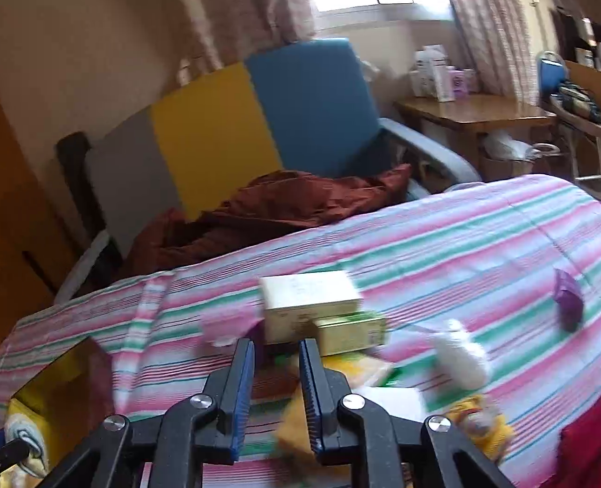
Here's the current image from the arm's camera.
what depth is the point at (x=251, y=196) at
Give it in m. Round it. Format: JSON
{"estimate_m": 0.60}

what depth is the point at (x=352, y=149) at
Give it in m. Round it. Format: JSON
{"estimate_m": 0.91}

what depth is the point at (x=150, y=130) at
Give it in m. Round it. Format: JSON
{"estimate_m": 0.86}

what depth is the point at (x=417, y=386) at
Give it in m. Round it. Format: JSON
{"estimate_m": 0.23}

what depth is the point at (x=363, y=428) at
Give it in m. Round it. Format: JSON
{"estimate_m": 0.06}

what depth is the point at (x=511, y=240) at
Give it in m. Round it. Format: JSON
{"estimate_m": 0.34}

